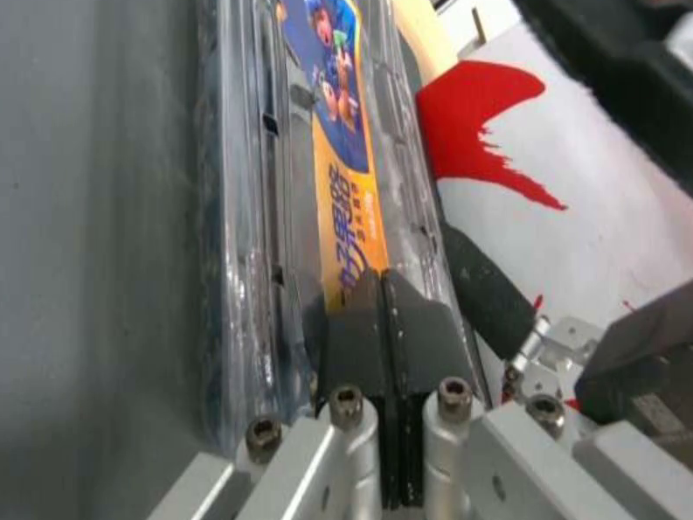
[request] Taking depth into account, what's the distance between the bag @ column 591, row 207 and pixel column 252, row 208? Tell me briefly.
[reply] Between the bag @ column 591, row 207 and pixel column 252, row 208, the distance is 0.237 meters.
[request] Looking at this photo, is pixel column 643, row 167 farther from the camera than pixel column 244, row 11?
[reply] yep
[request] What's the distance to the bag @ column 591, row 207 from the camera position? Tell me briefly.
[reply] The distance from the camera to the bag @ column 591, row 207 is 0.274 meters.
